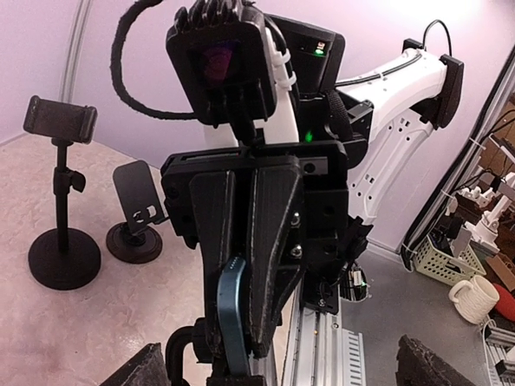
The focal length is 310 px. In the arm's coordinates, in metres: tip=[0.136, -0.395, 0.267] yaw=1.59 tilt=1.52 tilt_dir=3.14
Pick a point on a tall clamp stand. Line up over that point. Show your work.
Tall clamp stand: pixel (64, 255)
Spot straight below the gripper: (264, 383)
Gap right in the image: about -0.228 m
Gap up in the image: about 0.220 m
Image right, in the arm's axes = (cos(yaw), sin(yaw)) = (cos(1.59), sin(1.59)) = (-0.019, 1.000)
Image up, in the arm's axes = (-sin(yaw), cos(yaw)) = (-1.000, -0.019)
Move = gap right * image right + gap up * image up = -0.228 * (-0.019, 1.000) + 0.220 * (-1.000, -0.019) = (-0.216, -0.232) m
Goal = tip + move = (0.136, -0.395) + (-0.216, -0.232) = (-0.080, -0.627) m
Length of the move = sqrt((-0.216)^2 + (-0.232)^2) = 0.317 m
Already lined up (within 0.02 m)? 0.317 >= 0.02, so no
